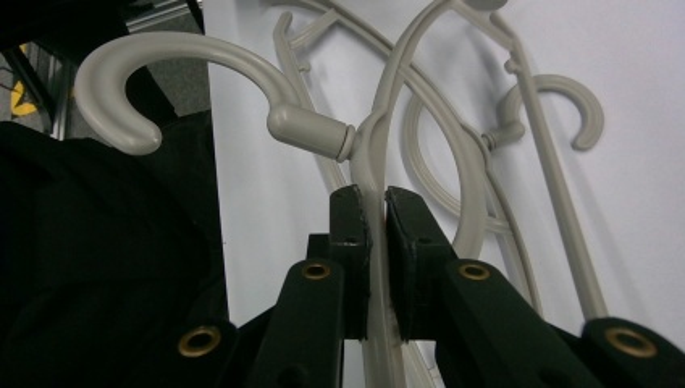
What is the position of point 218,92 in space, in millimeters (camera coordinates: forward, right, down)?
(296, -104, -86)

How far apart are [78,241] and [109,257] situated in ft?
0.085

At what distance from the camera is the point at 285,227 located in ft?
0.817

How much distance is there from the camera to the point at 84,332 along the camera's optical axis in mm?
269

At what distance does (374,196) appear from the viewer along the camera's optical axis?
0.302 ft

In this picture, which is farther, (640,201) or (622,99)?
(622,99)

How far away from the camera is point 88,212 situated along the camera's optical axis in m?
0.295

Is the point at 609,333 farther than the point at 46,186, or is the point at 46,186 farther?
the point at 46,186

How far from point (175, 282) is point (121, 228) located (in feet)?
0.220

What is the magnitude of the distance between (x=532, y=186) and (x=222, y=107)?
0.794ft

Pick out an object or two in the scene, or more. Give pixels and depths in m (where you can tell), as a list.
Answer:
- hook (172, 46): 0.102 m
- held hanger (367, 146)

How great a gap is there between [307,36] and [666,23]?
25.9 cm

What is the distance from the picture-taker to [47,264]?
0.890 ft

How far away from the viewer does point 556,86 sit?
9.46 inches

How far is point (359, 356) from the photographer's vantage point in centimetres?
21.5

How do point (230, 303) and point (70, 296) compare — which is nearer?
point (230, 303)

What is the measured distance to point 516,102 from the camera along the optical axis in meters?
0.241

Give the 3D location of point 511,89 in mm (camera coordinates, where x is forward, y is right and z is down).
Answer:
(245, 119, -74)
